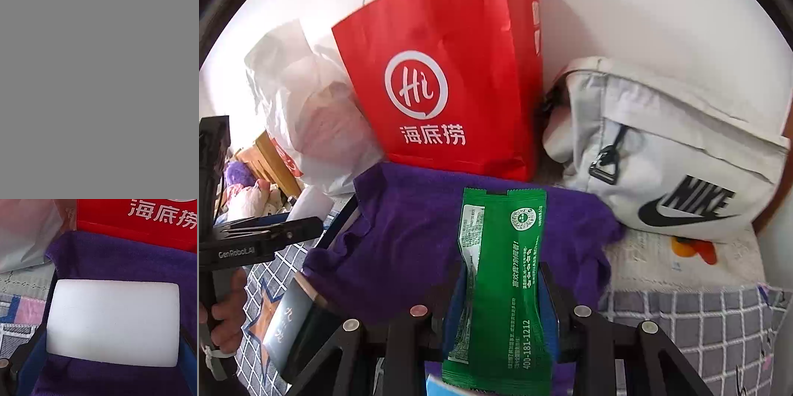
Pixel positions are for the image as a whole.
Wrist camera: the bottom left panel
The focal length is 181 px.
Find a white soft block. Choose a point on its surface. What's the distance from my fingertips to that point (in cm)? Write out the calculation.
Where the fingertips would meet: pixel (111, 326), depth ≈ 13.1 cm
White soft block: pixel (114, 322), depth ≈ 9.6 cm
Ahead = object depth − fingertip depth = 9.6 − 13.1 = -3.5 cm
Right of the fingertips ≈ 0.1 cm
Down from the fingertips ≈ -1.1 cm
Distance = √(ahead² + right² + down²) = √((-3.5)² + 0.1² + (-1.1)²) = 3.7 cm
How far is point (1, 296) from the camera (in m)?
0.210
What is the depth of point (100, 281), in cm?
11.1
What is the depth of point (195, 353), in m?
0.075
